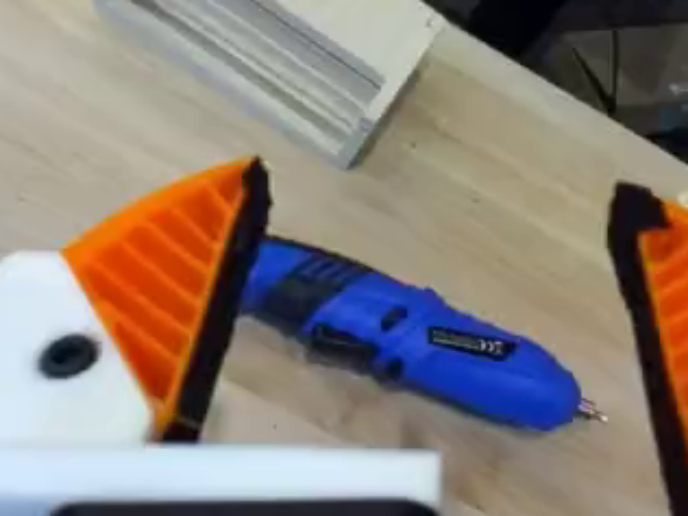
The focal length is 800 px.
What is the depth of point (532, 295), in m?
0.496
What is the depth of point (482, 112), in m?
0.562
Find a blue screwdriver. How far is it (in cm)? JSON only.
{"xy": [375, 323], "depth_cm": 39.9}
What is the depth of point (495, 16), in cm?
167.2
